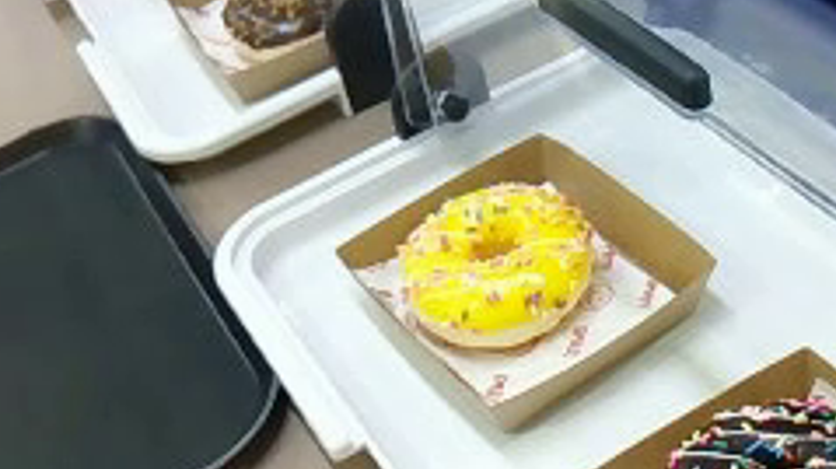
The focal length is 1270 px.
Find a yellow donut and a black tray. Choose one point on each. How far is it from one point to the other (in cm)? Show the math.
Yellow donut: pixel (498, 260), depth ≈ 59.2 cm
Black tray: pixel (8, 348), depth ≈ 65.0 cm
Difference in the image plane ≈ 27.4 cm
Depth difference = 65.0 - 59.2 = 5.8 cm
Total distance = sqrt(difference in the image plane^2 + depth difference^2) = sqrt(27.4^2 + 5.8^2) = 28.0 cm
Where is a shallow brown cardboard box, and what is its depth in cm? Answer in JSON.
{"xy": [624, 222], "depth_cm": 60.9}
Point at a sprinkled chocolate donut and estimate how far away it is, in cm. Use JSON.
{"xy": [809, 453], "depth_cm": 46.8}
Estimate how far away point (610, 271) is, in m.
0.600
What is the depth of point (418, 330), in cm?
58.5
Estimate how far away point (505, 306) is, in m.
0.573
